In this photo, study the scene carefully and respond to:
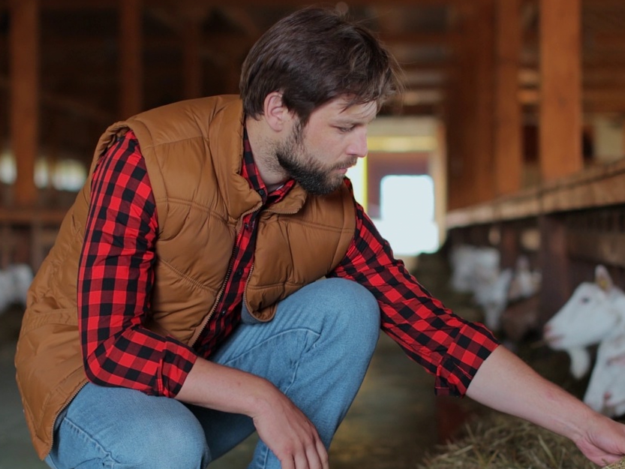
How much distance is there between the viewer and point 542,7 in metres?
4.50

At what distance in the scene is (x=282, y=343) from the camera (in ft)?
6.19

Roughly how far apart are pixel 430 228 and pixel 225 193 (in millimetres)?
25650

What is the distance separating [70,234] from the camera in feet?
5.80

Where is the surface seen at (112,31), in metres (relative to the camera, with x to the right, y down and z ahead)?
(-2.79, -2.84, 13.30)

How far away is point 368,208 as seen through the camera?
25035 millimetres

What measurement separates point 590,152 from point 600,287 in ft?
65.9

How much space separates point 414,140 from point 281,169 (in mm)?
22186

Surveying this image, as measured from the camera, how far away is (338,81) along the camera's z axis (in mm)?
1581

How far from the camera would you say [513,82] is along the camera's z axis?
21.0ft

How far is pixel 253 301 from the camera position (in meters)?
1.82

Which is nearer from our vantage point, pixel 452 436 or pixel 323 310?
pixel 323 310

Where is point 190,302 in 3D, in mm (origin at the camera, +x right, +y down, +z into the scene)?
(-225, 126, 1743)

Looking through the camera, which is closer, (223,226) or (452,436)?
(223,226)

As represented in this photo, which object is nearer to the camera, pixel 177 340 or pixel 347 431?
pixel 177 340

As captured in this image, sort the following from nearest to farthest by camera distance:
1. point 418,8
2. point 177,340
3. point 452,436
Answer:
1. point 177,340
2. point 452,436
3. point 418,8

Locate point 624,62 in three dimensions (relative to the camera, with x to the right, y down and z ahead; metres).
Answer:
(5.05, -2.78, 15.16)

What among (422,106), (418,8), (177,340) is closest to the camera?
(177,340)

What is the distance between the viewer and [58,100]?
1460 centimetres

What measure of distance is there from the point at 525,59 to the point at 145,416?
14500 mm

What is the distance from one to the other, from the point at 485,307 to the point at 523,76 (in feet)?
36.2

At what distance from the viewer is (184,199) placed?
1648 mm

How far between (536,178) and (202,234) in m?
19.4
